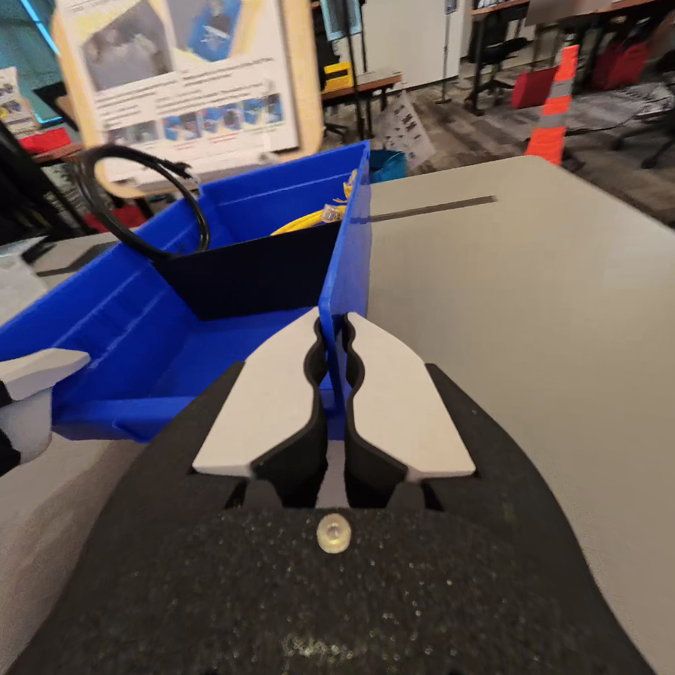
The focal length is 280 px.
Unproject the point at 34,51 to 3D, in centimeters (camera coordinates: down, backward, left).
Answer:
(-445.4, -441.6, 472.2)

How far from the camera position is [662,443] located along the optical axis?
184mm

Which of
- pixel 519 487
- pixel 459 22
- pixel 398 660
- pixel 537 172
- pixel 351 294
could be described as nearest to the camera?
pixel 398 660

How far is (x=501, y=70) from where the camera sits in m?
4.27

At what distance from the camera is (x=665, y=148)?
1735mm

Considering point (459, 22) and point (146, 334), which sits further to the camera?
point (459, 22)

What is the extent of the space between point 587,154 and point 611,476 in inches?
113.19

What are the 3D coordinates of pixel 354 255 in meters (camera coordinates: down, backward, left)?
(-0.053, -0.183, -0.011)

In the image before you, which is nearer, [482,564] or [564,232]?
[482,564]

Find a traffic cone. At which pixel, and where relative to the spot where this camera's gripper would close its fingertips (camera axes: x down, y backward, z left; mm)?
(554, 105), offset (-1088, -1199, -1031)

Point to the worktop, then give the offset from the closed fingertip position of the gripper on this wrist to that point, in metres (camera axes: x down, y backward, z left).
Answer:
[511, 328], offset (0.002, -0.125, -0.165)

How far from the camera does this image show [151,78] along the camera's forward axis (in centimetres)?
36.8

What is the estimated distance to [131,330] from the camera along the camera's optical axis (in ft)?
0.79

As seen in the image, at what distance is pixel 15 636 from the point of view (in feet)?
0.57

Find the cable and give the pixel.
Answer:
[146,205]

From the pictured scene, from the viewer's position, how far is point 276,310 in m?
0.28

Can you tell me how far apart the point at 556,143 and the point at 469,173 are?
1369 mm

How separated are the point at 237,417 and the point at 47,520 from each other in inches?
10.86

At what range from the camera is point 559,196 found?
1.392ft

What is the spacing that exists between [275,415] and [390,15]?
21.236 feet
